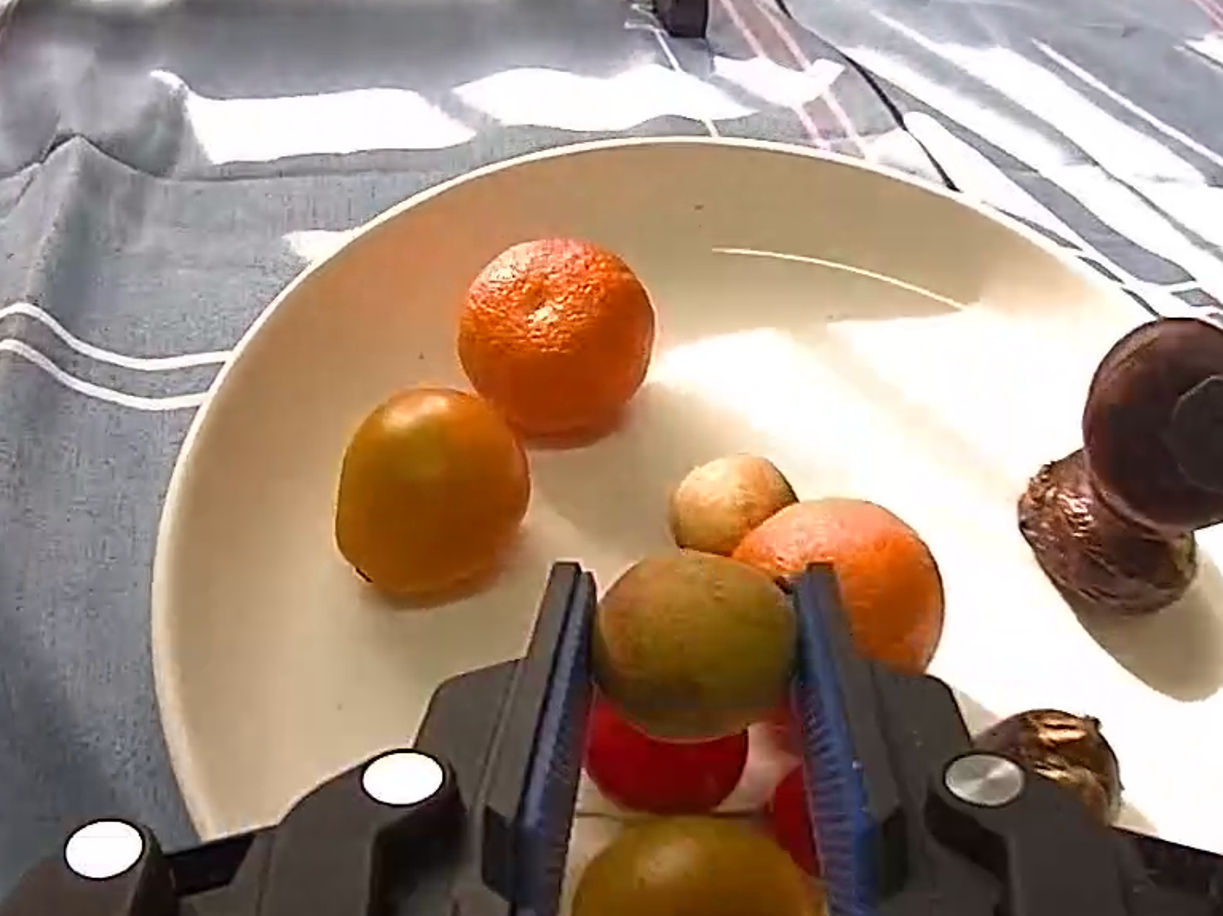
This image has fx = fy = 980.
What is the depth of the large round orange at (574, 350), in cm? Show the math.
Real size ≈ 4.4 cm
Opposite edges: (488, 264), (627, 403)
Size in pixels = √((627 − 488)² + (403 − 264)²) = 197 px
Distance = focal length × real size / size in pixels = 980 × 4.4 / 197 = 21.9 cm
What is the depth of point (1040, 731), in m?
0.174
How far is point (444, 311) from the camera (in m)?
0.232
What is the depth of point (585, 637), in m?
0.109
